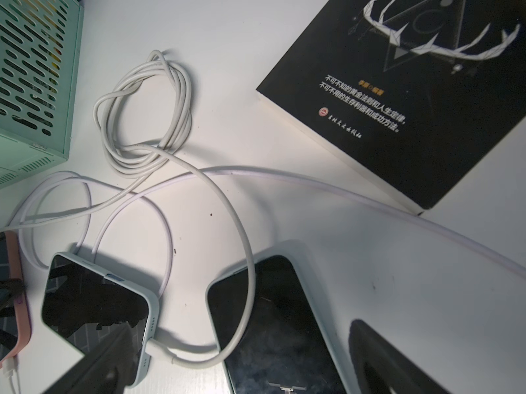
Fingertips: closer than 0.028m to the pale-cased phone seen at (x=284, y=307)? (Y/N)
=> N.
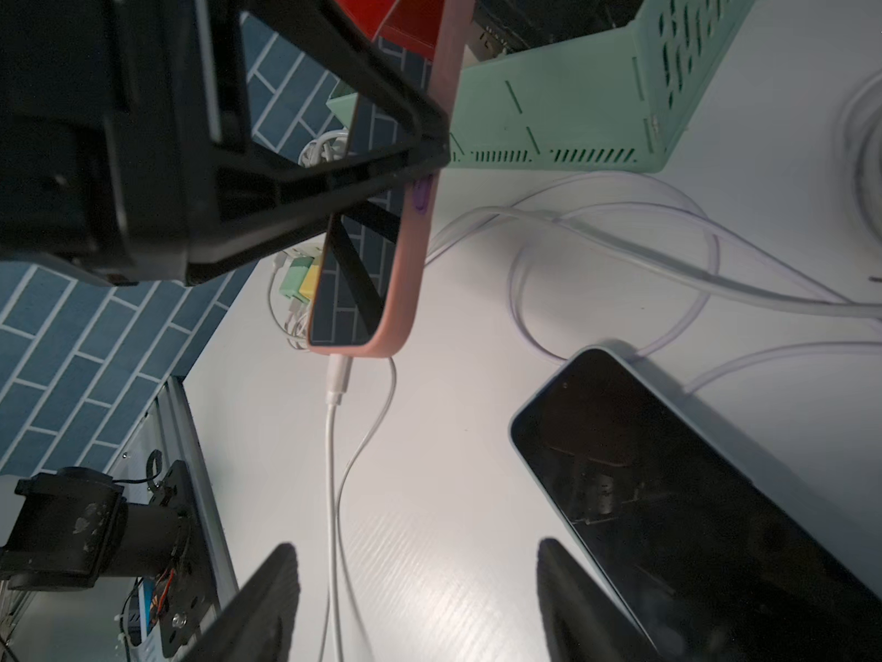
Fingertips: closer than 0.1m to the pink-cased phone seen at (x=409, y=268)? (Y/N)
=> Y.
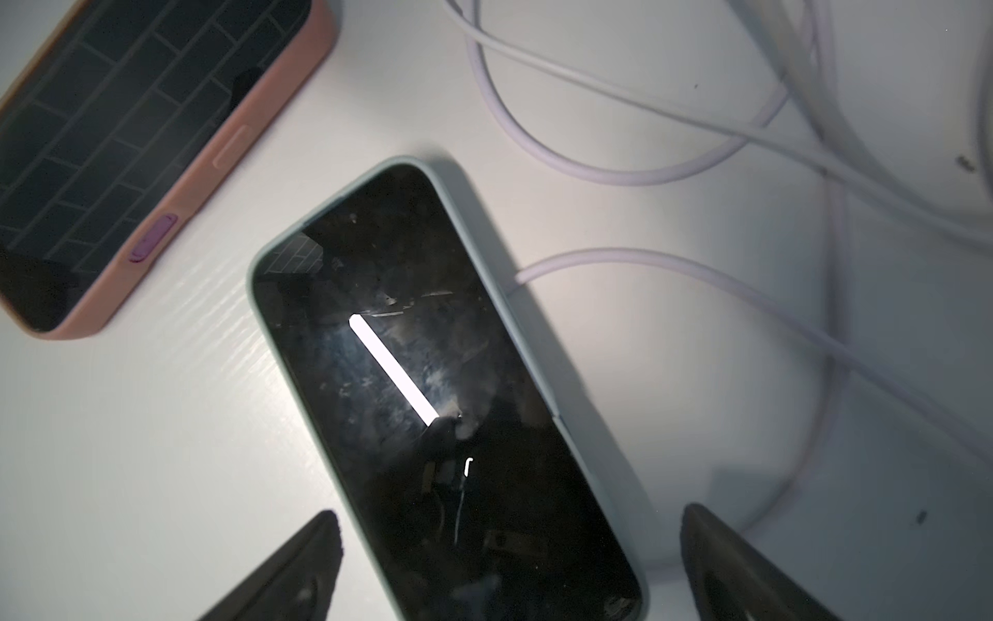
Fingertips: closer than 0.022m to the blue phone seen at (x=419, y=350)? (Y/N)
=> N.
